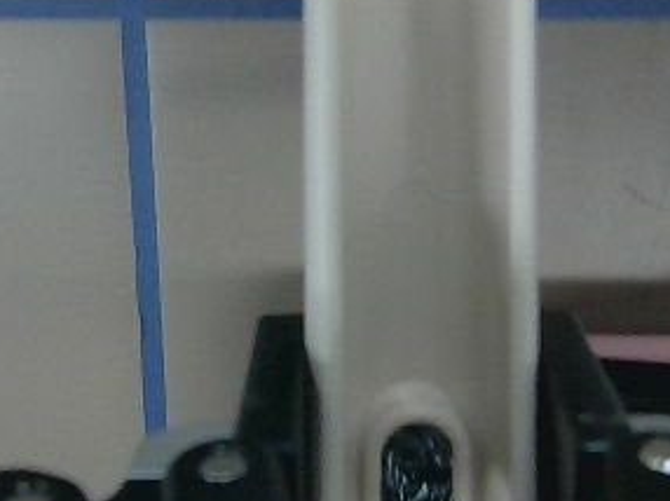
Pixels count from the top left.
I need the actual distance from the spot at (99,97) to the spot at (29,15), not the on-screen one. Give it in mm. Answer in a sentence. The distance of the spot at (99,97) from the spot at (29,15) is about 42 mm.
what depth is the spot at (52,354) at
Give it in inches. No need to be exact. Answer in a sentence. Relative to the camera, the spot at (52,354) sits at a depth of 17 in.
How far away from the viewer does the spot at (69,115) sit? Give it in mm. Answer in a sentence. Along the camera's viewing axis, the spot at (69,115) is 417 mm out.
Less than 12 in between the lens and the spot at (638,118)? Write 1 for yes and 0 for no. 0
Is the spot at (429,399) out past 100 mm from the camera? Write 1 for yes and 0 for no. 1
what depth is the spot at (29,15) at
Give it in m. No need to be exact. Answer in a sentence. In this image, the depth of the spot at (29,15) is roughly 0.41 m.
